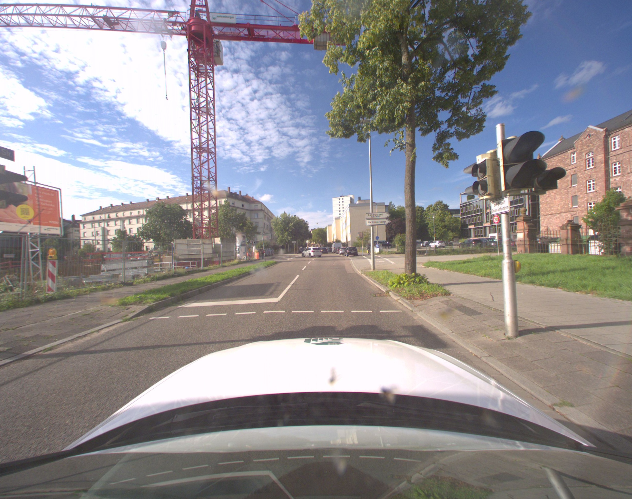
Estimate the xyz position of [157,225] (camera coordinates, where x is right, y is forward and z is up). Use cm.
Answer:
(-2888, 4180, 400)

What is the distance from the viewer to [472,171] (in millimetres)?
3862

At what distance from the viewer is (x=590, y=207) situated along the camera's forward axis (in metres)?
40.0

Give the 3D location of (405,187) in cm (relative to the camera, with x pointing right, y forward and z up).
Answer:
(276, 766, 194)

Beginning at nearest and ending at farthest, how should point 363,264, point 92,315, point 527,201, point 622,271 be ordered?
point 92,315 < point 622,271 < point 363,264 < point 527,201

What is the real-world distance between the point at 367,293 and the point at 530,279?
16.7 ft

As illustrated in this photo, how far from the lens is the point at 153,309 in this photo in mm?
6638

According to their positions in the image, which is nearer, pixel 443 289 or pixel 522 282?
pixel 443 289

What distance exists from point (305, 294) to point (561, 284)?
23.6ft

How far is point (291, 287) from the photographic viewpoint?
9110 millimetres

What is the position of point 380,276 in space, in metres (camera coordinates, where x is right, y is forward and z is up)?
(2.69, 10.65, -1.25)

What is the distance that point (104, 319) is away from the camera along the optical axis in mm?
5688

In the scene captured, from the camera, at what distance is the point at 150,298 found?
7.25 metres

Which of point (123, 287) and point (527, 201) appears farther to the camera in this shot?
point (527, 201)

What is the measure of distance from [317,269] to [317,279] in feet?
16.2

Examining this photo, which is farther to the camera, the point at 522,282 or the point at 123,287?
the point at 123,287

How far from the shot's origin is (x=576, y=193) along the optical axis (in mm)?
42478

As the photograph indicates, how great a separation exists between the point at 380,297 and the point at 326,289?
215cm

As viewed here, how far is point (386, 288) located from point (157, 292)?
8.07 m

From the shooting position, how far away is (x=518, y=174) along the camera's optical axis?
3.45 meters

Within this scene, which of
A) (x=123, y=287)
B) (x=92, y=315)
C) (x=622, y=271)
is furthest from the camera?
(x=123, y=287)

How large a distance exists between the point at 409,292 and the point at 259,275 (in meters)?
10.1

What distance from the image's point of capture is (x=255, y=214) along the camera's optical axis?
75583 millimetres
